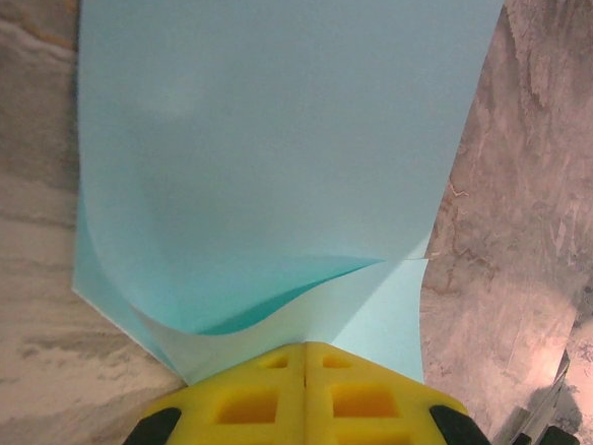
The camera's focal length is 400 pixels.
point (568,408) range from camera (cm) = 57
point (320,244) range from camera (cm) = 9
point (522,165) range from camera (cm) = 18
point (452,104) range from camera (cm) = 12
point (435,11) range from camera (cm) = 10
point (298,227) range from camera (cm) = 8
